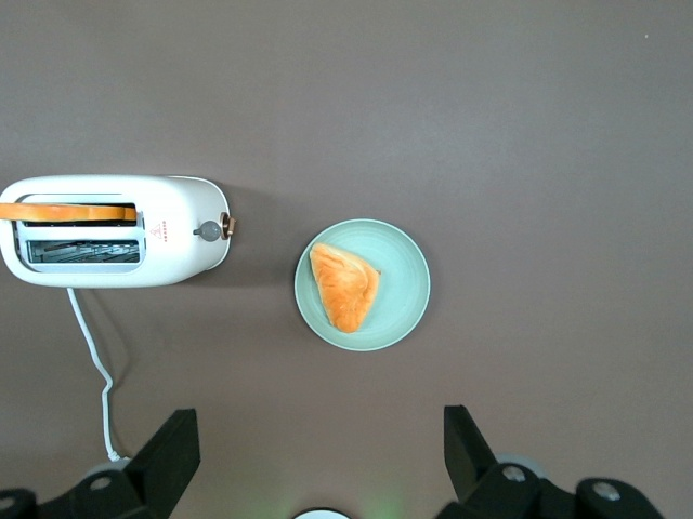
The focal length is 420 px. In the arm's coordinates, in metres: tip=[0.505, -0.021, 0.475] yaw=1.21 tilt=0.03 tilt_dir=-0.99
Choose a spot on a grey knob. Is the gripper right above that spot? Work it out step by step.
Grey knob: at (207, 229)
Where the gripper would land: (351, 248)
Offset right in the image: about -0.163 m
Offset up in the image: about 0.041 m
Image right, in the arm's axes = (cos(yaw), sin(yaw)) = (cos(1.21), sin(1.21)) = (0.353, 0.936)
Image up, in the arm's axes = (-sin(yaw), cos(yaw)) = (-0.936, 0.353)
Move = offset right * image right + offset up * image up = -0.163 * (0.353, 0.936) + 0.041 * (-0.936, 0.353) = (-0.096, -0.138) m
Goal = tip + move = (0.505, -0.021) + (-0.096, -0.138) = (0.409, -0.159) m
Distance to move = sqrt((-0.096)^2 + (-0.138)^2) = 0.168 m
Lined up (within 0.02 m)? 0.168 >= 0.02, so no
